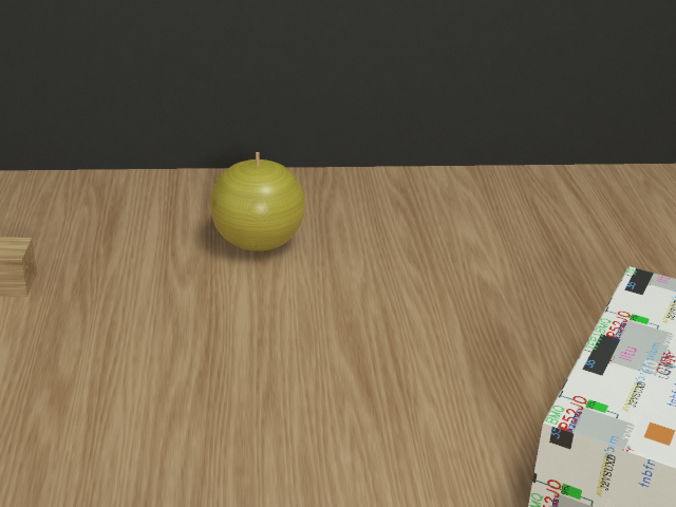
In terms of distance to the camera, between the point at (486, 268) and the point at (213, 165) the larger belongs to the point at (213, 165).
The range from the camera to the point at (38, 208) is 80.2 cm.
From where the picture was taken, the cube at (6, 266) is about 68.5 cm away.
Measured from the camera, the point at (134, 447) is 57.4 cm away.
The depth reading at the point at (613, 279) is 74.2 cm.
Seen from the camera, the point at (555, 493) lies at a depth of 52.2 cm.
